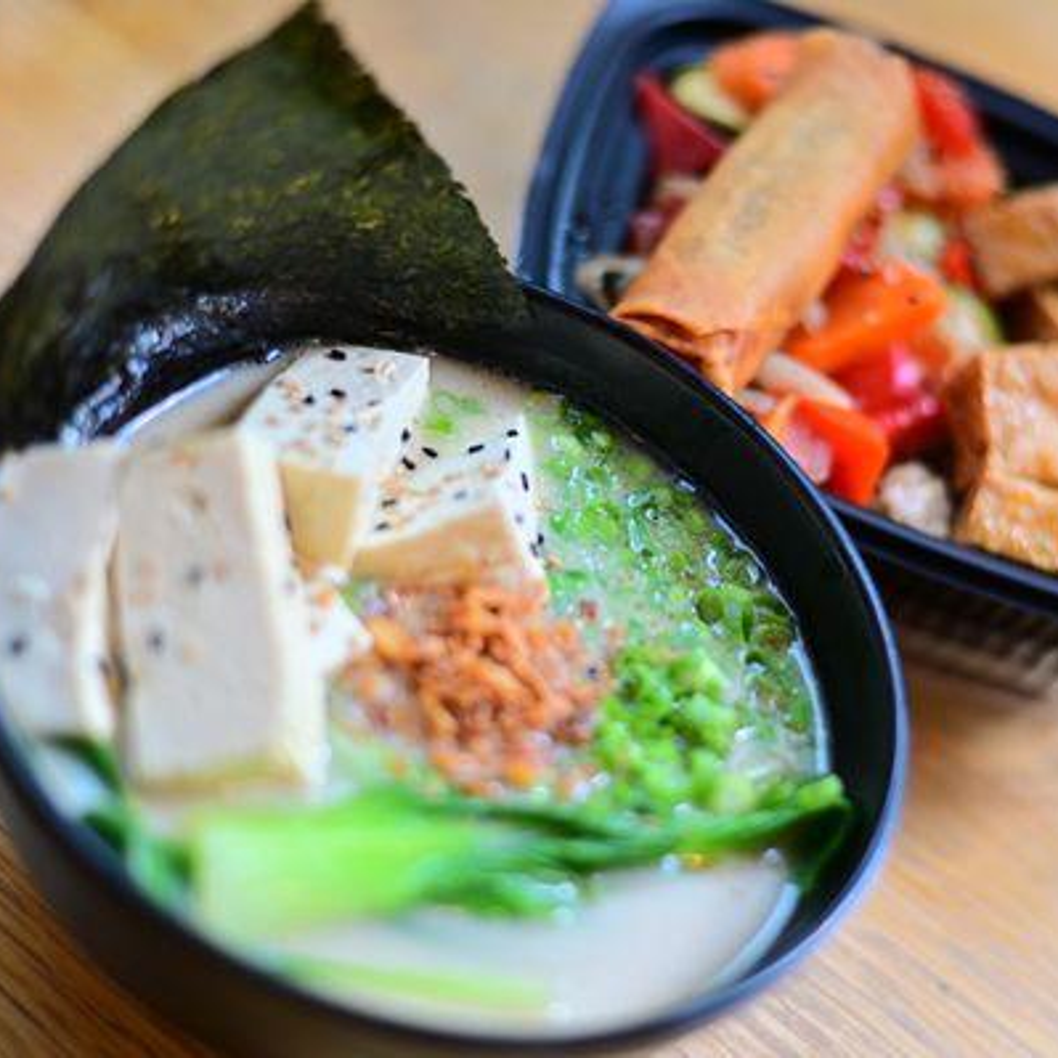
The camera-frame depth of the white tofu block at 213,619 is 45.1 cm.
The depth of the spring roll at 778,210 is 62.5 cm.
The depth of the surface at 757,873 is 48.4 cm.
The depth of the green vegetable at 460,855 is 45.1 cm.
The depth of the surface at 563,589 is 51.4 cm.
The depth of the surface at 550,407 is 54.6 cm.
